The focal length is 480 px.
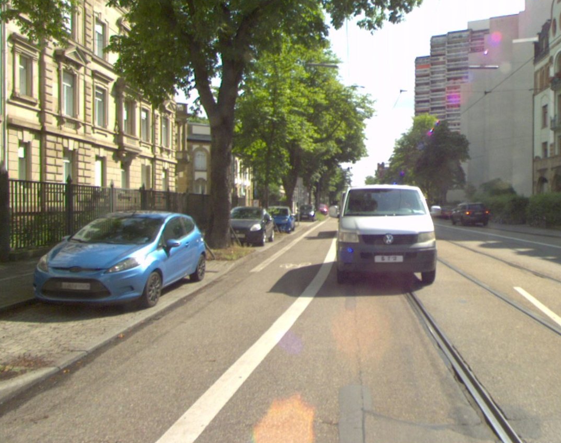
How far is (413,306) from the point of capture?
7406 millimetres

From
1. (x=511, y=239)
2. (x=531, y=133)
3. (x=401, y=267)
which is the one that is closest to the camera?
(x=401, y=267)

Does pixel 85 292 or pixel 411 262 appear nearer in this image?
pixel 85 292

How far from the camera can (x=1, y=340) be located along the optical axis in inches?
273

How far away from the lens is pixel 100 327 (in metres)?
7.57

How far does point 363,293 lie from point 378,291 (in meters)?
0.30

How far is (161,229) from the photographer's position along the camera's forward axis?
9036mm

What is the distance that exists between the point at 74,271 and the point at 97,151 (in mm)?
22913

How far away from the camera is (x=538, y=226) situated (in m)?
27.0

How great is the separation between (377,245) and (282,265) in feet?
18.2

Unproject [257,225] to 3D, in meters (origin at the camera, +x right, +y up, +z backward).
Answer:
(-0.60, -0.14, -18.16)

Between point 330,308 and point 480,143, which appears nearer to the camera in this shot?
point 330,308

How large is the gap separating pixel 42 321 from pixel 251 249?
836 centimetres

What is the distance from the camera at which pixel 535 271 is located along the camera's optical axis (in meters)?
10.5

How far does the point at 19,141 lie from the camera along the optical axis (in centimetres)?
2288

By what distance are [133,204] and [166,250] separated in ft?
37.1

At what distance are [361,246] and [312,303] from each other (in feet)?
4.26

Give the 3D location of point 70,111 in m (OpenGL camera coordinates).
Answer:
(-10.04, 5.51, -26.61)

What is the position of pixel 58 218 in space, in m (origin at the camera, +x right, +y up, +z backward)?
(-5.94, 0.10, -15.03)

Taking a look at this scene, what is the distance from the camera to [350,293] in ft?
28.5

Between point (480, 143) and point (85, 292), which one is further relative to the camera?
point (480, 143)

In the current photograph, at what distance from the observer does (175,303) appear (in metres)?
9.11

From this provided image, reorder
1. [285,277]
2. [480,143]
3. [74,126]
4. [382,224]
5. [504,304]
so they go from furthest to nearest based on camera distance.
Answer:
1. [480,143]
2. [74,126]
3. [285,277]
4. [382,224]
5. [504,304]
